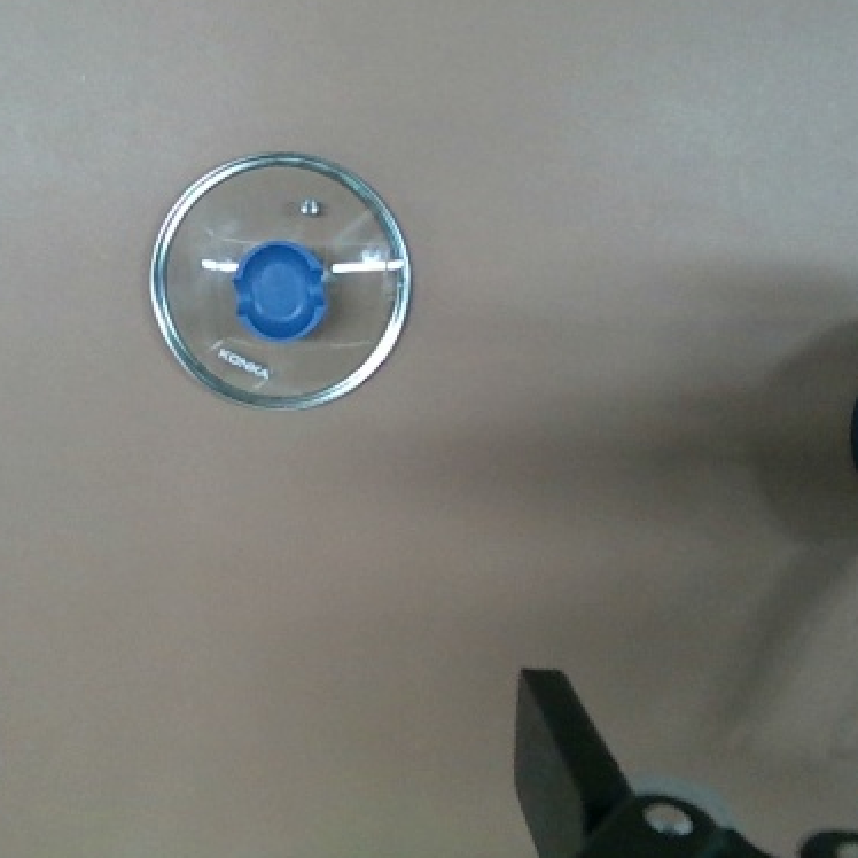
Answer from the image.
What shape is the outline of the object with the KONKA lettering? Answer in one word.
Round
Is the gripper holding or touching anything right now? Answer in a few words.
No, nothing.
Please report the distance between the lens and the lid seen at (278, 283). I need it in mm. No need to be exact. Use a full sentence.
Seen from the camera, the lid seen at (278, 283) lies at a depth of 549 mm.
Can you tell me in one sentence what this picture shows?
A clear glass lid with a metal rim and a blue knob lies on a plain brownish surface, with part of a black gripper visible at the bottom right.
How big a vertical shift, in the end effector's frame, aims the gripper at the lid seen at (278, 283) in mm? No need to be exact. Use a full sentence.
Viewed through the wrist-mounted camera, the lid seen at (278, 283) is displaced vertically from the gripper's boresight by 90 mm up.
